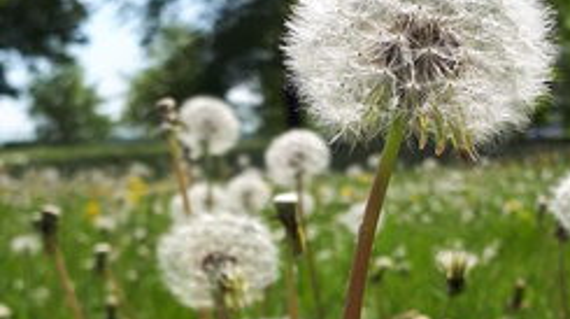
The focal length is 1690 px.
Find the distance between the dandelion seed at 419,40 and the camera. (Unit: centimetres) About 30.4 centimeters
